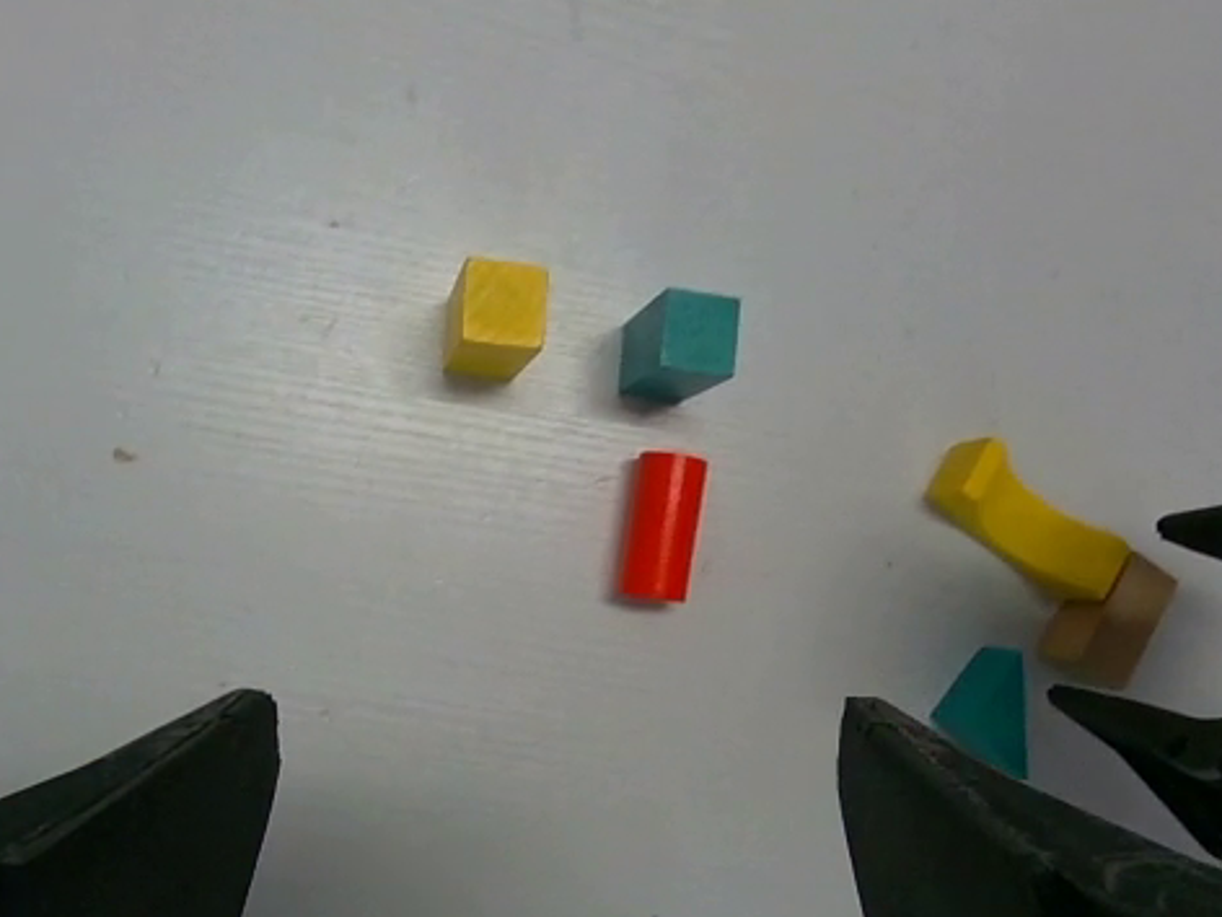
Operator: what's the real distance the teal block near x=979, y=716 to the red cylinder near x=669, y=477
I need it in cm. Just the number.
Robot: 15.2
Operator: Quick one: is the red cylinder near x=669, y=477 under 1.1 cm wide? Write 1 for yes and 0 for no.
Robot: 0
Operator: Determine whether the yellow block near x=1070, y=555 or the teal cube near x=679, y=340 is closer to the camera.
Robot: teal cube
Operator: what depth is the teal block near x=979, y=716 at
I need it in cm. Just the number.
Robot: 38.3
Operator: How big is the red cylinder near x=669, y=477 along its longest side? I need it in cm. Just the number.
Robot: 5.0
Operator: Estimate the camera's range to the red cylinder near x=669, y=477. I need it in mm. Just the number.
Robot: 344
